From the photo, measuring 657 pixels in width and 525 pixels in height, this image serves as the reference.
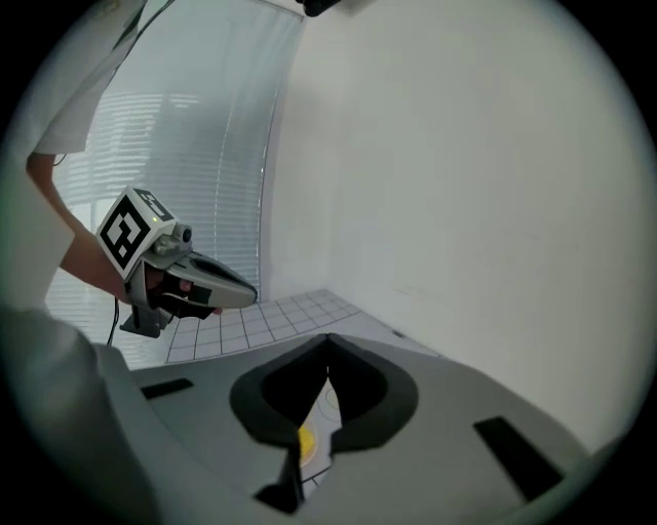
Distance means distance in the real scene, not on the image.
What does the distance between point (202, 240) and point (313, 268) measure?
1.420ft

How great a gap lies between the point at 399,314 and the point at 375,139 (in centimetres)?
58.6

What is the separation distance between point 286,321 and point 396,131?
2.268ft

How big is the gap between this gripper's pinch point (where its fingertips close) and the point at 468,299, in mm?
374

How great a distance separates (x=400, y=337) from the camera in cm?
40.4

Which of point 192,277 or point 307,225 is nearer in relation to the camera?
point 192,277

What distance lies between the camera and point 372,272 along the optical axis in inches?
20.25

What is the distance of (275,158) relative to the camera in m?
0.47

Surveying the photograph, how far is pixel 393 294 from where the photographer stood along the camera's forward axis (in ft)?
1.48

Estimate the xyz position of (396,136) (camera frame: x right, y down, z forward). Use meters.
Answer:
(0.211, -0.386, 0.383)

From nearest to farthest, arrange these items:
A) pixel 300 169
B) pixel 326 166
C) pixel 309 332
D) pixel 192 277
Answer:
1. pixel 192 277
2. pixel 309 332
3. pixel 300 169
4. pixel 326 166

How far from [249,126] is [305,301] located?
67.7 centimetres

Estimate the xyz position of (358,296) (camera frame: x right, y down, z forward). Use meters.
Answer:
(0.112, 0.136, 0.568)

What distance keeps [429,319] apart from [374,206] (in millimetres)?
381

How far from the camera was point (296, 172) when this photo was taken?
528mm

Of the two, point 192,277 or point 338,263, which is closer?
point 192,277

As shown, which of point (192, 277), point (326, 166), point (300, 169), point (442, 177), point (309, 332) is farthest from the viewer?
point (326, 166)

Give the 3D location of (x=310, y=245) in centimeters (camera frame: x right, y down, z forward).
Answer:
(-7.6, -6.3, 63.3)

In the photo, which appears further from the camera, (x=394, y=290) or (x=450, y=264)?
(x=394, y=290)

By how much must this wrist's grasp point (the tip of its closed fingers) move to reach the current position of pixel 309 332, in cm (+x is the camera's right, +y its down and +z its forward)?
(-4.8, 15.2, 30.9)

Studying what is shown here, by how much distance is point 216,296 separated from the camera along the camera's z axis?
13.9 centimetres

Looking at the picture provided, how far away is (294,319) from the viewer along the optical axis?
0.47 meters

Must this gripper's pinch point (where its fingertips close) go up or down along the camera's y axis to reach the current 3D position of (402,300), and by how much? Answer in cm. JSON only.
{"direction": "down", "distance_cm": 6.6}

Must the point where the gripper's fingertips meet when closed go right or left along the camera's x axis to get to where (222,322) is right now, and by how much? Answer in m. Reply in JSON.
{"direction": "left", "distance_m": 0.310}

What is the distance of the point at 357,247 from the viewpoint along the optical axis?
560mm

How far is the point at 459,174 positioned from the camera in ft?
0.90

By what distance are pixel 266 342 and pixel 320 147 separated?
2.375ft
